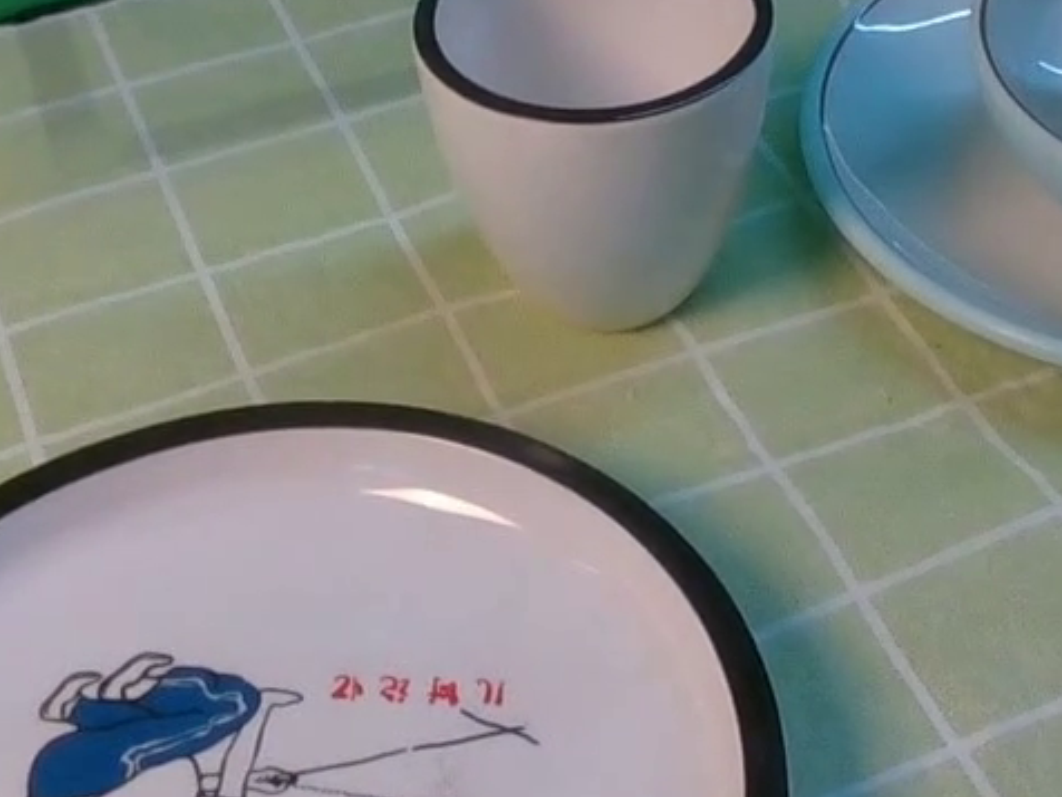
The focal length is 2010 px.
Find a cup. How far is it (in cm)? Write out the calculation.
Location: (592, 30)
Endpoints: (431, 123), (761, 123)
Size in the image = 761 - 431 = 330 px
Real size ≈ 6.9 cm
Depth = focal length × real size / size in the image = 2010 × 6.9 / 330 = 42.0 cm
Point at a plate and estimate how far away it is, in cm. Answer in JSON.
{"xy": [255, 771], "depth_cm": 37.1}
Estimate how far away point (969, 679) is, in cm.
39.1
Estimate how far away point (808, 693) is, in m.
0.389
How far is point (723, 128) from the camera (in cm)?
41.5
